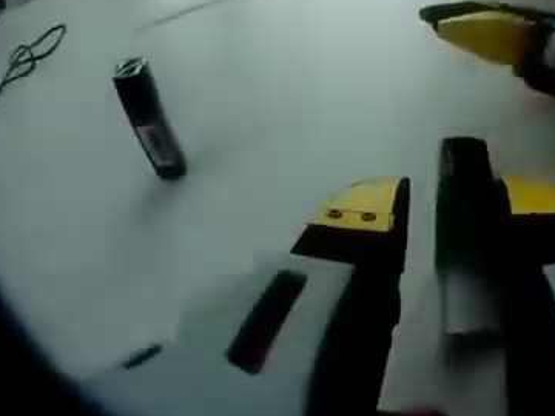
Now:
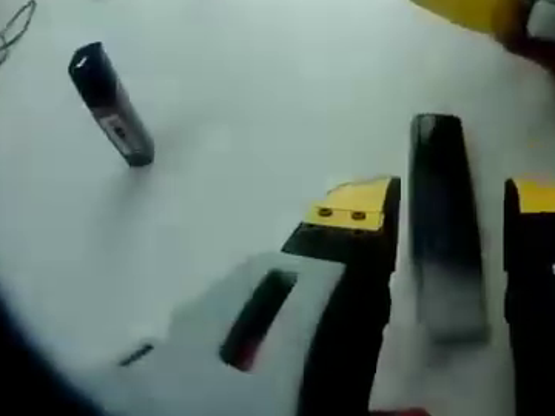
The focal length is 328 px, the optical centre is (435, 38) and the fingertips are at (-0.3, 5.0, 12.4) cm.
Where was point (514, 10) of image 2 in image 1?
[530, 41]
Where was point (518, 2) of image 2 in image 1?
[534, 34]
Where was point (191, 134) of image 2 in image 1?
[224, 152]
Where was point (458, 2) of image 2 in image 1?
[480, 36]
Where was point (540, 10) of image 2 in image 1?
out of view
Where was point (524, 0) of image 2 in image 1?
[540, 33]
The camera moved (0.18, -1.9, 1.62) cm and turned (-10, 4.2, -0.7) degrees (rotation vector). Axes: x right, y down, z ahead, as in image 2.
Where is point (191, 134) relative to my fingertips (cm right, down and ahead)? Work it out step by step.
Match in image 1: (224, 152)
Lens distortion: noticeable, but triangulation still works here
Without the rotation = (224, 152) rotated by (10, -4.2, 0.7) degrees = (198, 92)
Shift in y = 92 - 134 = -42 px
Pixels from centre = 92 - 38 = 54 px
Depth = (focal length * move down - pixels from centre * move ahead) / shift = (328 * (-1.9) - 54 * 1.62) / (-42) = (-623.2 - 87.48) / (-42) = -710.68 / (-42) = 16.9 cm
Right of the camera ≈ -16.5 cm
Down from the camera ≈ 6.5 cm
Offset = (right, down, depth) - fingertips = (-16.5, 6.5, 16.9) - (-0.3, 5.0, 12.4) = (-16.2, 1.5, 4.5) cm
Would the fingertips close on that exact spot? no
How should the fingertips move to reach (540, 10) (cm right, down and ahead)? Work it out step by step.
Match in image 1: out of view, so can't triangulate
Depth ≈ 17.0 cm
Right of the camera ≈ 5.6 cm
Down from the camera ≈ -1.6 cm
Offset = (right, down, depth) - fingertips = (5.6, -1.6, 17.0) - (-0.3, 5.0, 12.4) = (5.9, -6.6, 4.6) cm
Would the fingertips close on that exact spot? no
